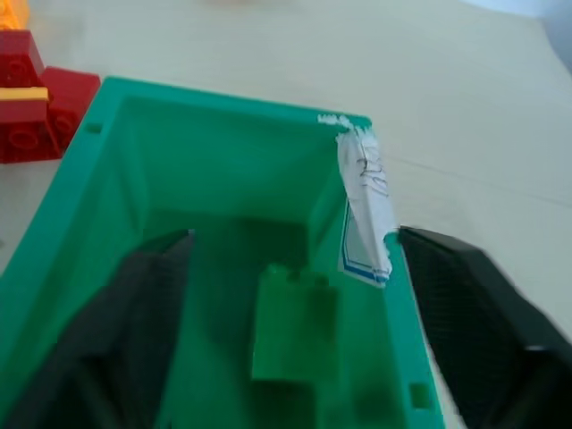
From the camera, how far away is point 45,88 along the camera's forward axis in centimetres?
20.2

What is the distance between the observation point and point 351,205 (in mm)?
135

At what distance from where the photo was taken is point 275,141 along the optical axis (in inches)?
6.49

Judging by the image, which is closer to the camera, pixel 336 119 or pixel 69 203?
pixel 69 203

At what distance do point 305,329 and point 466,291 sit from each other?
0.089 metres

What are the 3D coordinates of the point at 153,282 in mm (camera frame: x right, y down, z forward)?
(-25, 13, 68)

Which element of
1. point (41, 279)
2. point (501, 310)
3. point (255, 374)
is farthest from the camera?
point (255, 374)

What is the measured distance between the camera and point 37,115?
191 millimetres

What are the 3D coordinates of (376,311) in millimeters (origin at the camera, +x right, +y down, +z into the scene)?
(32, 33, 118)

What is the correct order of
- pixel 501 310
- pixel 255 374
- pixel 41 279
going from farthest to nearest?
pixel 255 374
pixel 41 279
pixel 501 310

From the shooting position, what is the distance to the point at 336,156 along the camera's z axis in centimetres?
17.2

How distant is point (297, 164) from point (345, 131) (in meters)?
0.029

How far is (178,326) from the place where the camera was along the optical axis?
86 mm

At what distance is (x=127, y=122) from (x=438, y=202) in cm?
22.2

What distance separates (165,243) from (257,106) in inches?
3.66

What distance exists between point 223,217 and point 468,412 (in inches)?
6.14

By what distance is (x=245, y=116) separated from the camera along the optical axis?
15.5 centimetres

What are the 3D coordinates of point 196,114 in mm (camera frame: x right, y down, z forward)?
(-37, -44, 155)

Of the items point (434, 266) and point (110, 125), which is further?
point (110, 125)

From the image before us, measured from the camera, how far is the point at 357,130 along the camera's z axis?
15.9cm

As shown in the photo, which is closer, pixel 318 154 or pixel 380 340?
pixel 380 340

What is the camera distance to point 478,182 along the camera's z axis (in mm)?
293

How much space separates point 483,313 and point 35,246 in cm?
12.0
